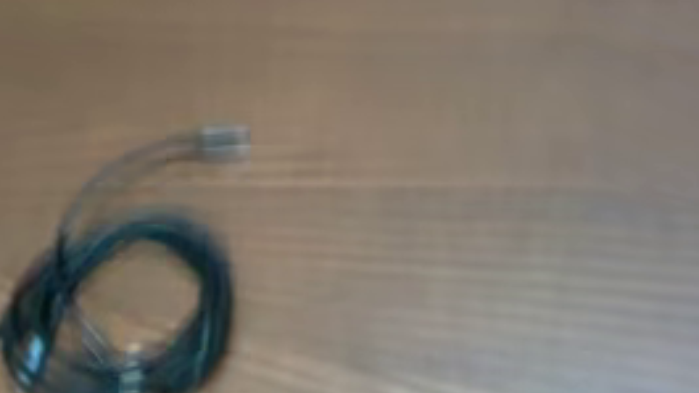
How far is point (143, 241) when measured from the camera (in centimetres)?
50.1

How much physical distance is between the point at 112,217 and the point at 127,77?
0.114 meters

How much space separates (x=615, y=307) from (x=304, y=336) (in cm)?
15.1

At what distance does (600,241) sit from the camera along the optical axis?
0.442 meters

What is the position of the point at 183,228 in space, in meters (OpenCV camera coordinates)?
(-0.098, 0.018, 0.495)

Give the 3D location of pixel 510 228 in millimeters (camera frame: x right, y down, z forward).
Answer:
(81, 16, 456)

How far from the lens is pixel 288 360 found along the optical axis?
1.455 ft

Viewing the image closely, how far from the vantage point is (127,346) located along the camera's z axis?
0.465m

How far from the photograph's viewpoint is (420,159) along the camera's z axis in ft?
1.608

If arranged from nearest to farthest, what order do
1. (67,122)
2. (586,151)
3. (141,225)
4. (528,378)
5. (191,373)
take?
(528,378), (191,373), (586,151), (141,225), (67,122)

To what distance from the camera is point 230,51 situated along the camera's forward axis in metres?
0.568

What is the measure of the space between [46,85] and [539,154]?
34.3cm

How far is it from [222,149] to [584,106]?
21.1 centimetres

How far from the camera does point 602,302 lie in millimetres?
427

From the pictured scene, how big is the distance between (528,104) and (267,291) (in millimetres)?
180

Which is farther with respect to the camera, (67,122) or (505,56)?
(67,122)

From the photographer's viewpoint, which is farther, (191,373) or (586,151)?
(586,151)

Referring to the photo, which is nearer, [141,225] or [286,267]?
[286,267]

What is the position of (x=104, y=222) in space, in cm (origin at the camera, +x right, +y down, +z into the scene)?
(-15.1, 1.6, 51.5)

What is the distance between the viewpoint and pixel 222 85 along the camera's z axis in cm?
55.2

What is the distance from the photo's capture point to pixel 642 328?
0.416 meters

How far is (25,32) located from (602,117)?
1.380 feet

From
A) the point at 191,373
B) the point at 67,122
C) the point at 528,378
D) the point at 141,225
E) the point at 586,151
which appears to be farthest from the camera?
the point at 67,122
